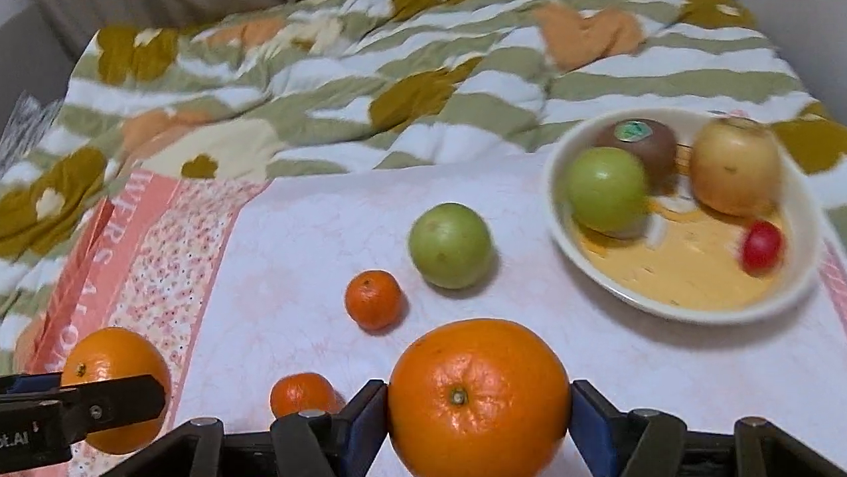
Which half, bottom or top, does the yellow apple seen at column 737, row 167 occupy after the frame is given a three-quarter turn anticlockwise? bottom
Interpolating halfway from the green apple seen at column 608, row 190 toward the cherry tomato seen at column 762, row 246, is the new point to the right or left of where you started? right
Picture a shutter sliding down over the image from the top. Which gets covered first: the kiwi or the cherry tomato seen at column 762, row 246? the kiwi
